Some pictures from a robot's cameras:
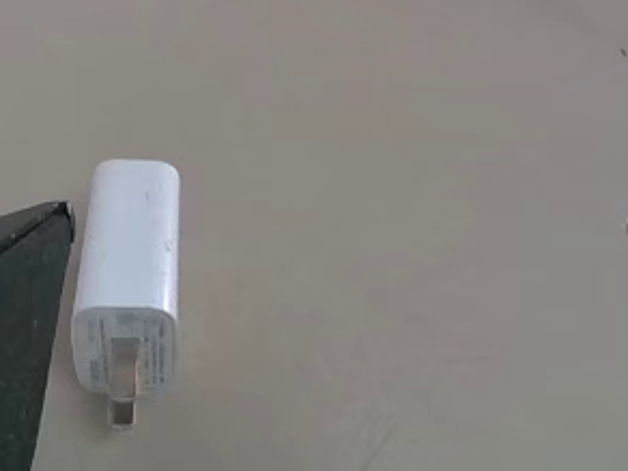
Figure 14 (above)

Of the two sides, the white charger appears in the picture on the left.
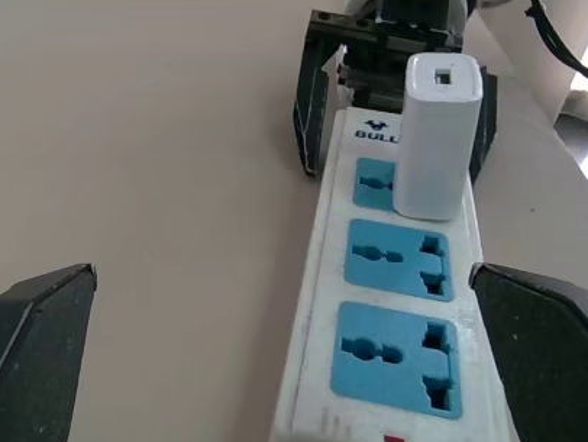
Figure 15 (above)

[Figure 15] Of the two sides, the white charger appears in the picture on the right.
